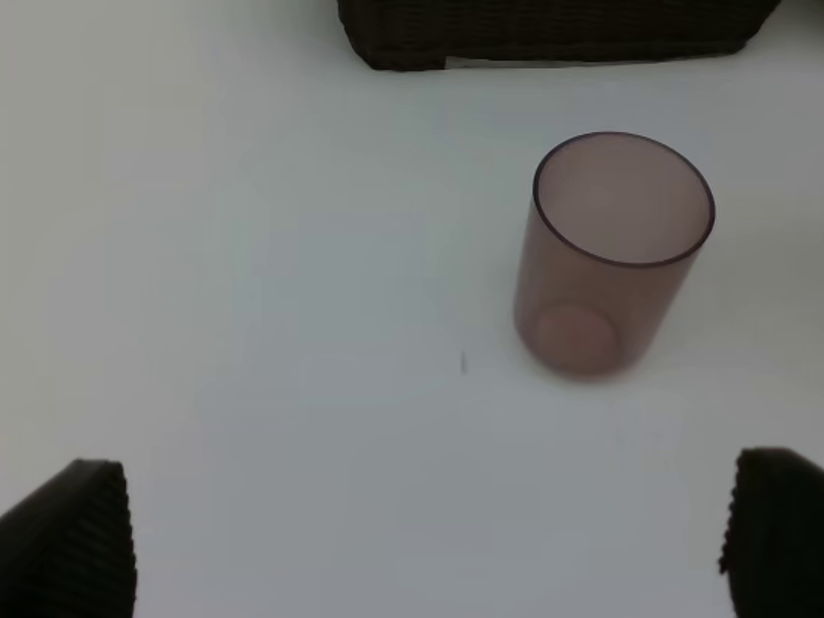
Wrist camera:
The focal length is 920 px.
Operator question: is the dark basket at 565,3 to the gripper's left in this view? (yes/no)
no
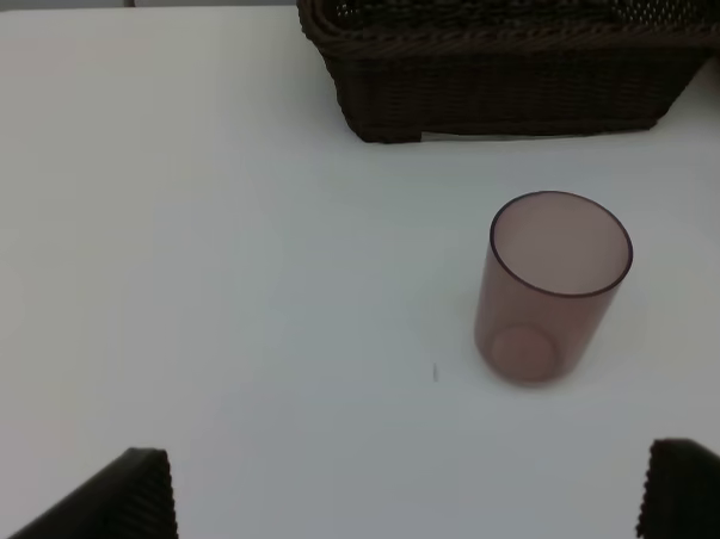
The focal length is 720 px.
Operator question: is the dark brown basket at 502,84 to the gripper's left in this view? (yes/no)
no
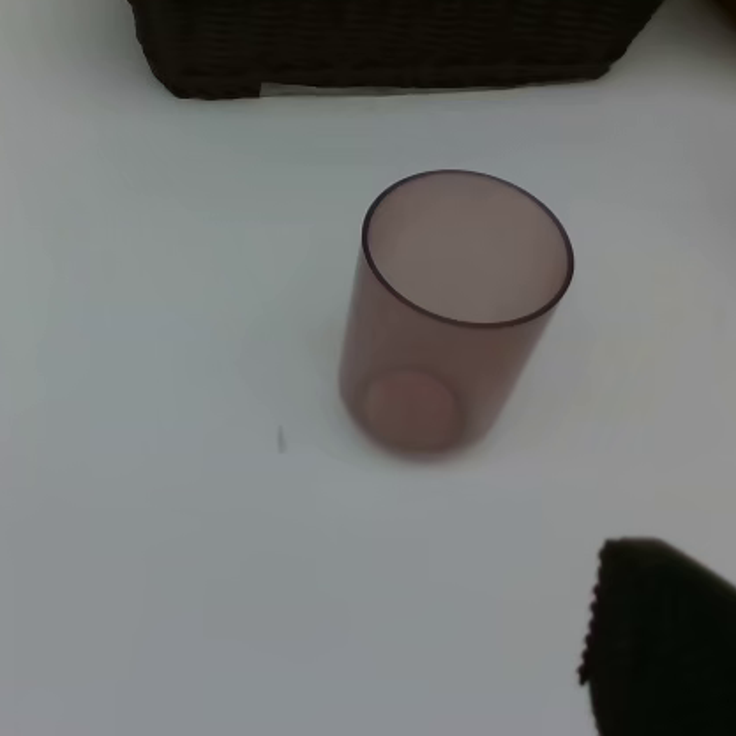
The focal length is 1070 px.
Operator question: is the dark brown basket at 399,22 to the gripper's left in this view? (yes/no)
no
